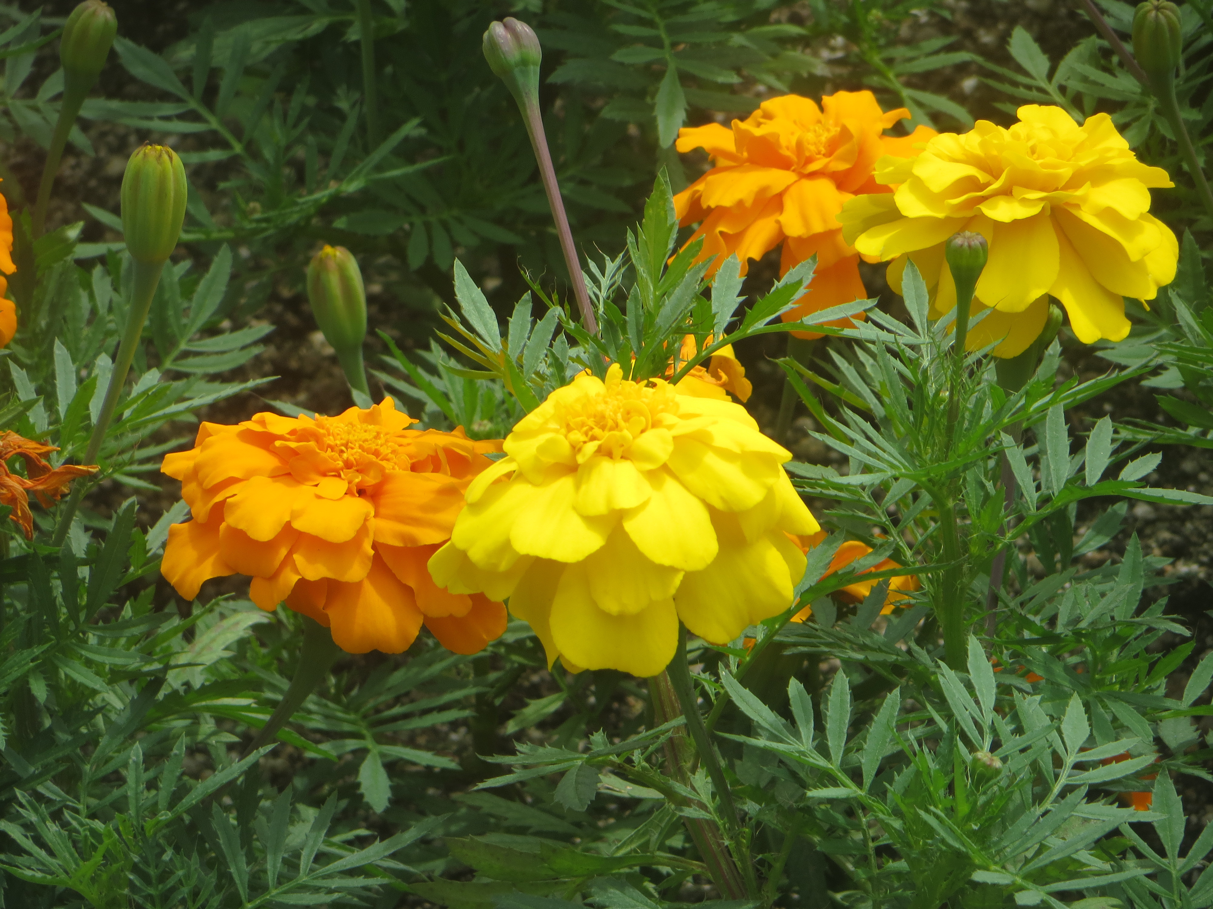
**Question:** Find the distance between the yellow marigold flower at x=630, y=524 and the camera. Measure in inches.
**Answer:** 9.5 in

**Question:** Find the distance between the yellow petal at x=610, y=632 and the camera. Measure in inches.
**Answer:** 9.7 in

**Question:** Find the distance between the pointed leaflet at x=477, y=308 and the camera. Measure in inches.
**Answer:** 11.3 in

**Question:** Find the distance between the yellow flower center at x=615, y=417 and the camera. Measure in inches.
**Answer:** 10.0 in

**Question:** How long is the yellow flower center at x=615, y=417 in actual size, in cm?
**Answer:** 1.7 cm

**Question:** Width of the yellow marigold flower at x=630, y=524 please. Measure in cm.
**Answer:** 5.3 cm

